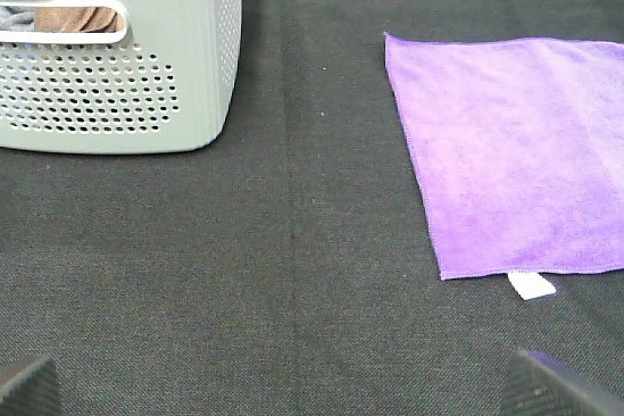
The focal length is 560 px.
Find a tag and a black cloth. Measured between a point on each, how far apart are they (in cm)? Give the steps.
Tag: at (530, 283), depth ≈ 40.5 cm
Black cloth: at (236, 300), depth ≈ 39.2 cm
Gap in the image plane ≈ 21.0 cm
Depth gap = 40.5 - 39.2 = 1.3 cm
Straight-line distance = √(gap in the image plane² + depth gap²) = √(21.0² + 1.3²) = 21.0 cm
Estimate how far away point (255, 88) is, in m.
0.546
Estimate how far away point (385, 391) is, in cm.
35.1
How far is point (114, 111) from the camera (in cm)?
44.4
